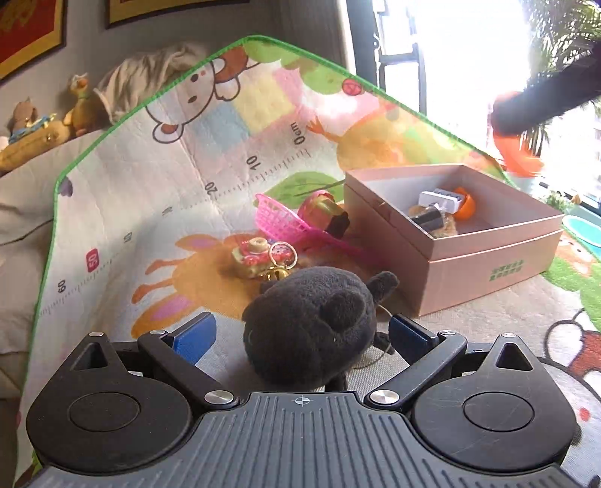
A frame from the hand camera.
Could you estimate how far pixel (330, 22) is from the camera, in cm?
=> 68.2 centimetres
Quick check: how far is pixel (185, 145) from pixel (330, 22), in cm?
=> 62.7 centimetres
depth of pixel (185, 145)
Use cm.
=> 52.3 centimetres
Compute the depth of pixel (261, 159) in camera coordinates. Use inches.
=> 21.1 inches
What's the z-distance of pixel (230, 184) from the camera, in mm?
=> 535 millimetres
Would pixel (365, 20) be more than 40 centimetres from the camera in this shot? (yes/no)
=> Yes
